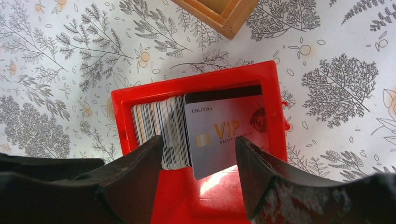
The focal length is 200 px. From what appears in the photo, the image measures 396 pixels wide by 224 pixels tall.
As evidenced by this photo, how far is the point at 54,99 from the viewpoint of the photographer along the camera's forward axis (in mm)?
277

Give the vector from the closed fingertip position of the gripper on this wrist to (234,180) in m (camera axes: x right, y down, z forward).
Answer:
(0.037, 0.052, 0.067)

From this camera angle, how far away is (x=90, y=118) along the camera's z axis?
26.2 cm

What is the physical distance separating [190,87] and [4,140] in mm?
361

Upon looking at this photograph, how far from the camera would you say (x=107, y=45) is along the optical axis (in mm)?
240

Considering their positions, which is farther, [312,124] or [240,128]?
[312,124]

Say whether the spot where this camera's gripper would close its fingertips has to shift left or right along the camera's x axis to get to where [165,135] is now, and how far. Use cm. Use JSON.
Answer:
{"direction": "left", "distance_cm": 2.5}

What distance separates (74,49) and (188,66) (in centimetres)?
15.8

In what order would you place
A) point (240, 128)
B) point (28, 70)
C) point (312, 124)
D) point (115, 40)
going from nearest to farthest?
point (240, 128), point (312, 124), point (115, 40), point (28, 70)

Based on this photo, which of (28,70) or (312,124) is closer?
(312,124)

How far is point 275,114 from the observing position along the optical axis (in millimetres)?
125

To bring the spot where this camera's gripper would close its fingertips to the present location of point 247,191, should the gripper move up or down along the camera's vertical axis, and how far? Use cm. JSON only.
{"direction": "down", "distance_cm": 2.4}

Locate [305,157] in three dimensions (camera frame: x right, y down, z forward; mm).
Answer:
(101, 42, 192)

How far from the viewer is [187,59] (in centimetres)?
21.3

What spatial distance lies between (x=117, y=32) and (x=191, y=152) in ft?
0.581

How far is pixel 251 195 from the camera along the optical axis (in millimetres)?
102

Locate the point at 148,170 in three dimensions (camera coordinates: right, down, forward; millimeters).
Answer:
(-27, 29, 106)

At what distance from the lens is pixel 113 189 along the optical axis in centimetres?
6.5

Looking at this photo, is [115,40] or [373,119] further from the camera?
[115,40]

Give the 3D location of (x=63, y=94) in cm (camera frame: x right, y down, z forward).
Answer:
(-18.4, -2.7, 27.0)

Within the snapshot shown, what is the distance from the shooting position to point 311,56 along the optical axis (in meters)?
0.180

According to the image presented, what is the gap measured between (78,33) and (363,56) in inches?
12.04

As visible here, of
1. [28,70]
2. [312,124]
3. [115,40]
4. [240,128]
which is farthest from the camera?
[28,70]

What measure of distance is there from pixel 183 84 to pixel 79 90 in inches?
7.52

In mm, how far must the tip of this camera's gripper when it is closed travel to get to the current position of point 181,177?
98

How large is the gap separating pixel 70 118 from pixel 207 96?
8.75 inches

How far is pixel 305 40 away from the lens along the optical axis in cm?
17.9
